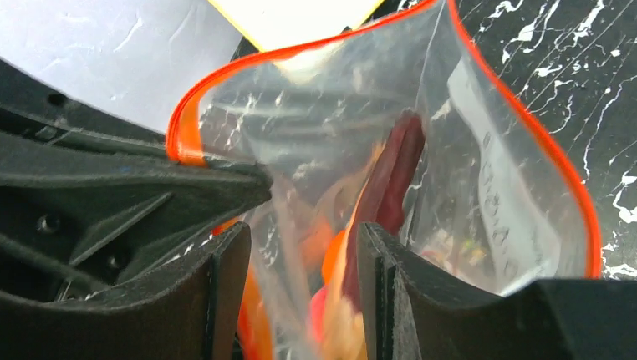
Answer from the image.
**Question:** Looking from the camera, how much further away is point (552, 156) than point (20, 271), in inches?
**Answer:** Relative to point (20, 271), point (552, 156) is further back by 7.9 inches.

**Question:** Looking from the camera, how much further away is point (601, 172) than point (180, 207), in inches?
**Answer:** Relative to point (180, 207), point (601, 172) is further back by 6.6 inches.

**Question:** Looking from the camera, how much further away is point (124, 3) than point (211, 225), in inches?
**Answer:** Relative to point (211, 225), point (124, 3) is further back by 14.0 inches.

**Question:** how far away is point (180, 207) from point (211, 225)
Measure in inches.
**Answer:** Straight-line distance, point (211, 225) to point (180, 207): 0.6 inches.

